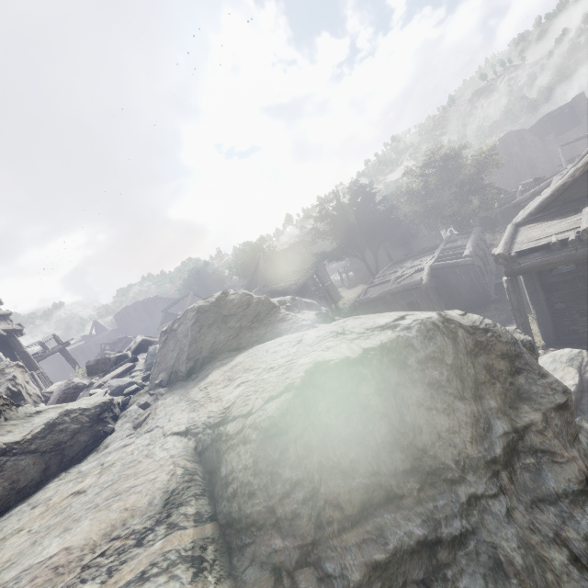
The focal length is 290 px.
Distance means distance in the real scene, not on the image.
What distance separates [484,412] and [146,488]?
183 centimetres

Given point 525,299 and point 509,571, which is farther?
point 525,299

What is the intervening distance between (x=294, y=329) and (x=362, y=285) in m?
38.6

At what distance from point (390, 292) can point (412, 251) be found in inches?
1018

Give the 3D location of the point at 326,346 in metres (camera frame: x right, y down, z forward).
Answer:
(0.19, 0.31, 1.70)

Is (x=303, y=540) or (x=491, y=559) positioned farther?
(x=491, y=559)

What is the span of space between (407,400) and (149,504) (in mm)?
1313

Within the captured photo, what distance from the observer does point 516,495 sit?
4.98 ft

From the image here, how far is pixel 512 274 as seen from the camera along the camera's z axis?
385 inches

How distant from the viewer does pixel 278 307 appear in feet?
10.1

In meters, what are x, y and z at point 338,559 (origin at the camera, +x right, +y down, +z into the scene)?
(0.17, 1.03, 1.14)

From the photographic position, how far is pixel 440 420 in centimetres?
163

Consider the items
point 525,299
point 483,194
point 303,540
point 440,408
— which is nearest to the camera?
point 303,540

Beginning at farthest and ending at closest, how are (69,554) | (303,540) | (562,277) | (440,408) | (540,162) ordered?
(540,162), (562,277), (440,408), (303,540), (69,554)

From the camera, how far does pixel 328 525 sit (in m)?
1.24

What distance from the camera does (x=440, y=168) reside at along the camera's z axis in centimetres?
2745

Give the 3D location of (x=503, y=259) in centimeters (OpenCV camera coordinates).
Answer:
(703, -115, 984)

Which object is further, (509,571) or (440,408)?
(440,408)

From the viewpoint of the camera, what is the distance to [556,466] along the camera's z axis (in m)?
1.59

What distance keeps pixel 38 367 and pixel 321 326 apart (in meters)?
12.7

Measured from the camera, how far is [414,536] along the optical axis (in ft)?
4.13

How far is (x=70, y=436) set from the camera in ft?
6.85

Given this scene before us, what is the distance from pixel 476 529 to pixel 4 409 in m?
2.96
